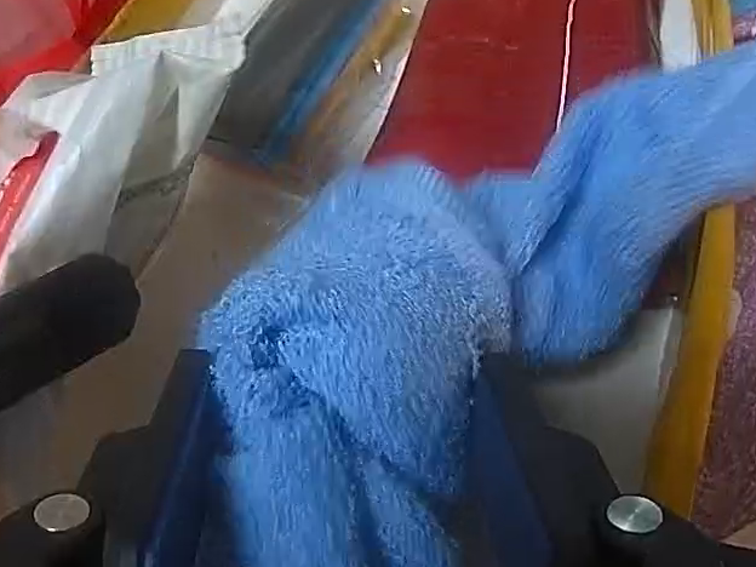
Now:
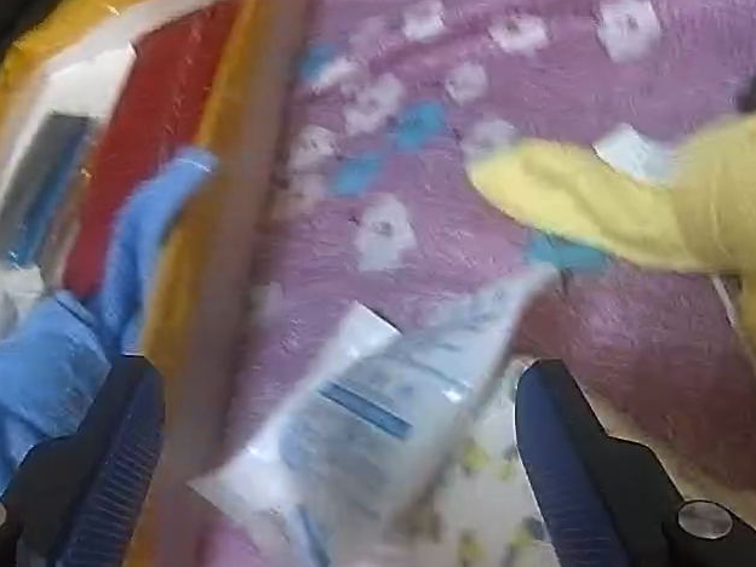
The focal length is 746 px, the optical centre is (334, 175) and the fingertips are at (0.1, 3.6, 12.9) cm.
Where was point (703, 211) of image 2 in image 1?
out of view
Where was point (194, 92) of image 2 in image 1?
out of view
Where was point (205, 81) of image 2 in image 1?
out of view
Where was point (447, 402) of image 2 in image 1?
out of view
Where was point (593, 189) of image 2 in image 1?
out of view
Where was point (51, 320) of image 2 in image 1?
[439, 238]
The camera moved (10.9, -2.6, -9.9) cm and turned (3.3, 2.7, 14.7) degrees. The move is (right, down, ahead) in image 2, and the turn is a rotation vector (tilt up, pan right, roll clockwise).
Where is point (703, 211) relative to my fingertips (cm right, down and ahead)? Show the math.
Same point in image 1: out of view, so can't triangulate
Depth ≈ 15.5 cm
Right of the camera ≈ 8.4 cm
Down from the camera ≈ 0.8 cm
Offset = (right, down, depth) - fingertips = (8.4, 0.8, 15.5) - (0.1, 3.6, 12.9) = (8.3, -2.8, 2.6) cm
Between the fingers? no
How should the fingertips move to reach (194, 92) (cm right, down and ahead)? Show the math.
Same point in image 1: out of view, so can't triangulate
Depth ≈ 30.0 cm
Right of the camera = (x - centre x) * depth / focal length = (194 - 334) * 30.0 / 746 = -5.6 cm
Down from the camera = (y - centre y) * depth / focal length = (92 - 175) * 30.0 / 746 = -3.3 cm
Offset = (right, down, depth) - fingertips = (-5.6, -3.3, 30.0) - (0.1, 3.6, 12.9) = (-5.7, -6.9, 17.1) cm
Between the fingers? no
